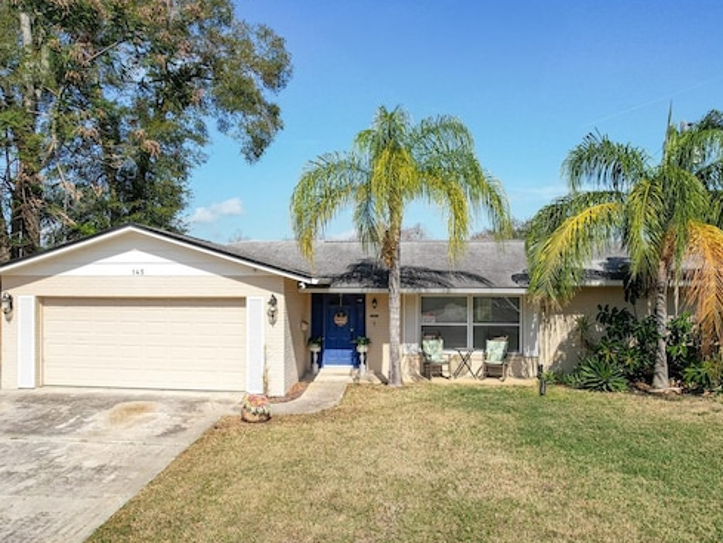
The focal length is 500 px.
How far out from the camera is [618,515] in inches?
182

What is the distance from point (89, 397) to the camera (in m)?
10.0

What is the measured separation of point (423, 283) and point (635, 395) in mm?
5008

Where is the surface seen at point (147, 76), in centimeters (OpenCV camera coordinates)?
(-806, -735, 1939)

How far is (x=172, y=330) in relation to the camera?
10.8 metres

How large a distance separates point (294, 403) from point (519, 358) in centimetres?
571

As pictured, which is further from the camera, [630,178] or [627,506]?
[630,178]

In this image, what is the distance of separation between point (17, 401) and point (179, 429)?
4078mm

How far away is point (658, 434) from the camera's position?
718 cm

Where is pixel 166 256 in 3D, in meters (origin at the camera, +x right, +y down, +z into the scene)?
(-4.02, -0.30, 10.52)

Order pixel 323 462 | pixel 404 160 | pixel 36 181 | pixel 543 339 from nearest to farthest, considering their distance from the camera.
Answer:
pixel 323 462
pixel 404 160
pixel 543 339
pixel 36 181

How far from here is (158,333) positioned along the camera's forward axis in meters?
10.8

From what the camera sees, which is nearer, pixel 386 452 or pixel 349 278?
pixel 386 452

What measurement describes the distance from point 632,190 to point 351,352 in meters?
7.41

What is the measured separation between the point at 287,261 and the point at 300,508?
9169 mm

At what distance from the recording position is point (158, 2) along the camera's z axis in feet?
58.7

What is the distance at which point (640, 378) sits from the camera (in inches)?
433

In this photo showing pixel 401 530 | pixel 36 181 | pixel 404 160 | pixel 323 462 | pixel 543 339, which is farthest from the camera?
pixel 36 181

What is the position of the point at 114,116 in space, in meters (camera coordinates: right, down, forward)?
(-8.48, -5.34, 17.72)

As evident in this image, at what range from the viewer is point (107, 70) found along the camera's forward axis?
18.5 metres

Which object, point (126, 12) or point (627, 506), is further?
point (126, 12)

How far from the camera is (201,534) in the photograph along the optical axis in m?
4.45

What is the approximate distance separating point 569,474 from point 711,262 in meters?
5.40
